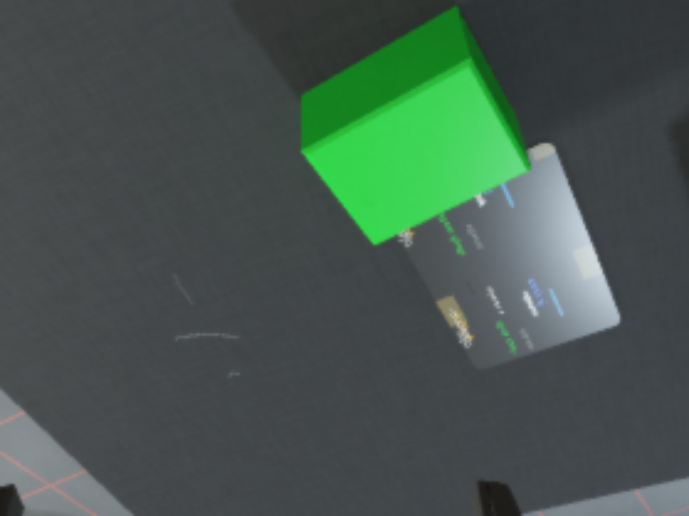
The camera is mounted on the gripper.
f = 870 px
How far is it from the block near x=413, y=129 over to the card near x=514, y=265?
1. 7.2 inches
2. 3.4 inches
2
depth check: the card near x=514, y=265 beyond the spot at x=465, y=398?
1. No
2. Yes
1
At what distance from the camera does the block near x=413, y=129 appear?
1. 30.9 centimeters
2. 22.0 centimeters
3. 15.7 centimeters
2
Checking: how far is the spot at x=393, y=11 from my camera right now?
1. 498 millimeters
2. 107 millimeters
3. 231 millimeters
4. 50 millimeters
3
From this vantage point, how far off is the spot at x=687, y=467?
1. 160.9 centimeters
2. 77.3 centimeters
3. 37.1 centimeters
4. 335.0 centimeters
3
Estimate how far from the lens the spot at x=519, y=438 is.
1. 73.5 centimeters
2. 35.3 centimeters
2
